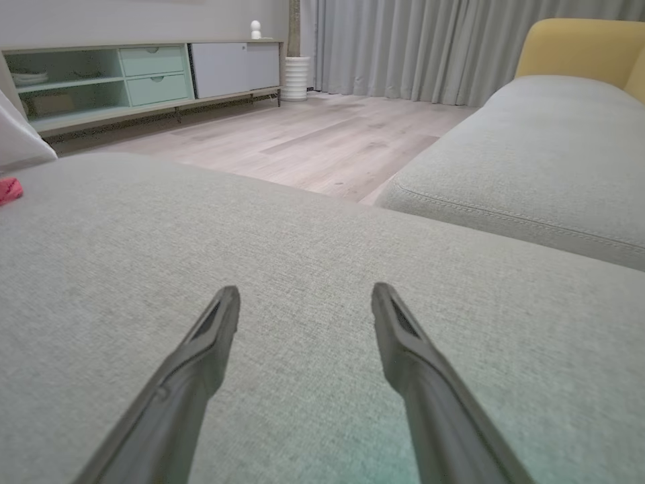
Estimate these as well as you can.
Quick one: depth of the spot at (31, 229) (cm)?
Maybe 23.6 cm.
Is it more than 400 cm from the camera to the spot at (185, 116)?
no
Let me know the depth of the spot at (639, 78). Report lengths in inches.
Roughly 66.3 in.
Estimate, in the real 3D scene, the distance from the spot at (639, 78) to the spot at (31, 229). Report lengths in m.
2.409 m
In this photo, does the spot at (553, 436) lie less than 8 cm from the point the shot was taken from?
no
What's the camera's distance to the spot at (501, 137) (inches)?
The spot at (501, 137) sits about 23.6 in away.
